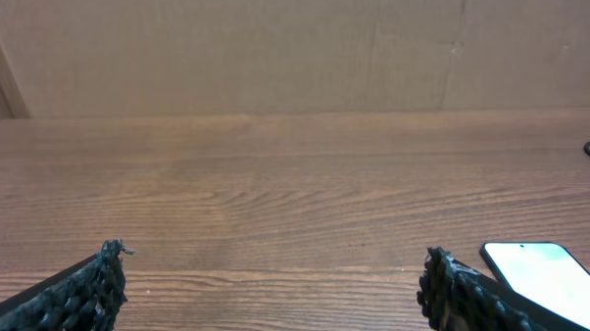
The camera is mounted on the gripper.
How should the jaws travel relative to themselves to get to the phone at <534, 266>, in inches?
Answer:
9.3 in right, 5.7 in down and 5.7 in forward.
